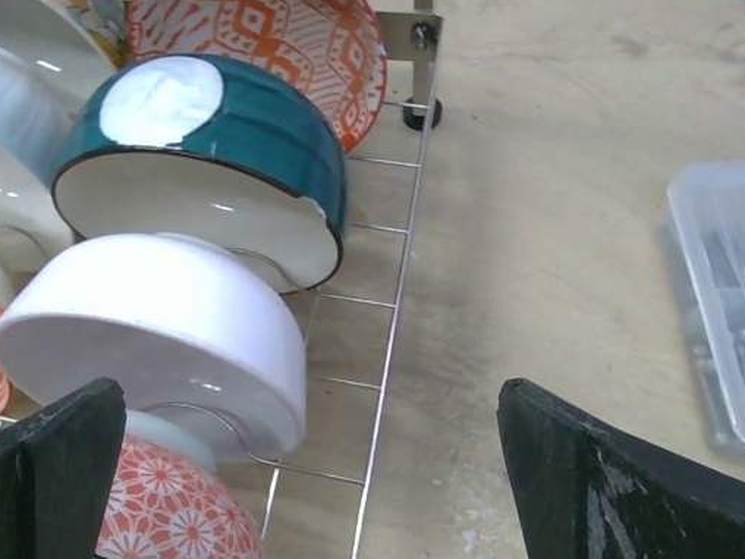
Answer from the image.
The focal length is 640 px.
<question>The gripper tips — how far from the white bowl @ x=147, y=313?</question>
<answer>6.4 centimeters in a straight line.</answer>
